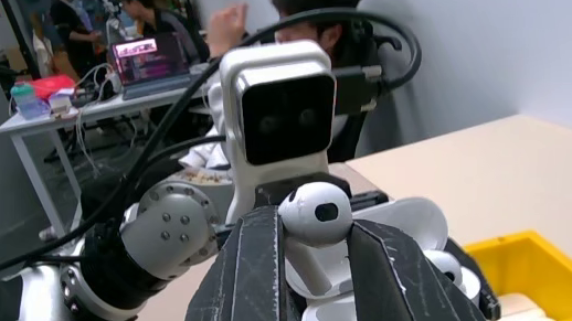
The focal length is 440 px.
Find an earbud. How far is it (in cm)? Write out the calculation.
Location: (317, 218)
Edge pixels: (307, 185), (325, 246)
Size in pixels = sqrt((325 - 307)^2 + (246 - 185)^2) = 64 px
Physical size ≈ 1.4 cm
Depth = focal length * physical size / size in pixels = 440 * 1.4 / 64 = 9.6 cm
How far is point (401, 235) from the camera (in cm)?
8.1
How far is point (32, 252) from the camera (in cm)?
29.2
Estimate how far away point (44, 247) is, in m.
0.29
